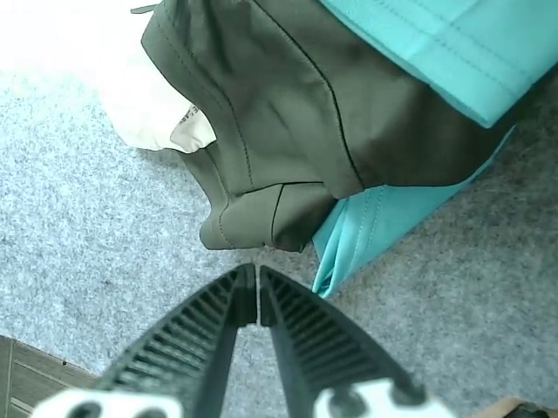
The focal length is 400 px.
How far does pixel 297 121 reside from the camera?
0.167 m

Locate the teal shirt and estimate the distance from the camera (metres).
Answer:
(437,43), 0.121 metres

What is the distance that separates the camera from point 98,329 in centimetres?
26.9

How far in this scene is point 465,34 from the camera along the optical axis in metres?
0.117

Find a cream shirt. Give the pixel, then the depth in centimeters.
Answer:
(148, 104), 19.9 centimeters

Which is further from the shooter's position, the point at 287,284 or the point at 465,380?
the point at 465,380

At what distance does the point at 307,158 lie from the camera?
0.169m

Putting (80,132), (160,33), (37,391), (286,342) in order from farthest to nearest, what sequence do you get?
(37,391) → (80,132) → (160,33) → (286,342)

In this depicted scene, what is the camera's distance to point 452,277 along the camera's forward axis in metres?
0.194

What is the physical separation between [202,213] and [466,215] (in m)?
0.142

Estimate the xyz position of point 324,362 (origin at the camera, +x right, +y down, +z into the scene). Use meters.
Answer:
(0.012, 0.035, 0.089)

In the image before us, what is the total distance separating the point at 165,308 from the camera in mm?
252

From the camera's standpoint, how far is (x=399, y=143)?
0.143 meters

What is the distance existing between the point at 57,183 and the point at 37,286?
0.253 ft

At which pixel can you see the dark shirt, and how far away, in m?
(287, 112), 0.170 m

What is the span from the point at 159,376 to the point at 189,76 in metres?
0.121

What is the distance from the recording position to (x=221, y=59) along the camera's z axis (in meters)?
0.166

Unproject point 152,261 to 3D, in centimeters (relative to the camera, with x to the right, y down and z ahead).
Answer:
(-7.5, 3.6, 25.1)

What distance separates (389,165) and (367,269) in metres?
0.075

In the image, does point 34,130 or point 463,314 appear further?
point 34,130
